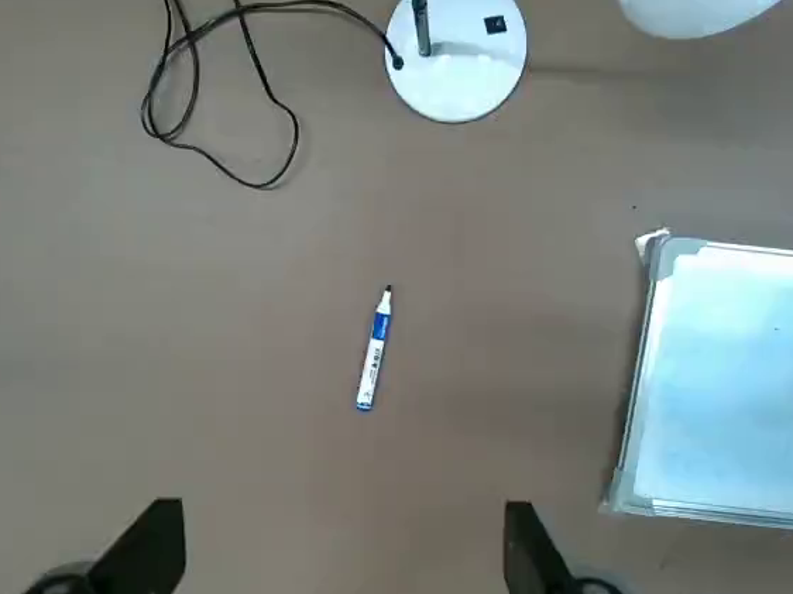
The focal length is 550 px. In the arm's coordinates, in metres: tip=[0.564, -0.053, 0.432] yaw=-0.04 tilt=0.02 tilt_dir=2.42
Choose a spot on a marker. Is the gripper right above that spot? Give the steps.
Marker: pixel (374, 352)
Going straight down, the gripper lands at: (382, 335)
Error right in the image ≈ -0.008 m
Error up in the image ≈ -0.018 m
Image right, in the arm's axes = (cos(yaw), sin(yaw)) = (cos(-0.04), sin(-0.04)) = (0.999, -0.040)
Image up, in the arm's axes = (-sin(yaw), cos(yaw)) = (0.040, 0.999)
Move = error right × image right + error up × image up = -0.008 × (0.999, -0.040) + (-0.018) × (0.040, 0.999) = (-0.009, -0.018) m
New position = tip + move = (0.564, -0.053) + (-0.009, -0.018) = (0.555, -0.071) m
Length of the move = √((-0.009)² + (-0.018)²) = 0.02012 m
Lined up (within 0.02 m)? 0.02012 ≥ 0.02, so no
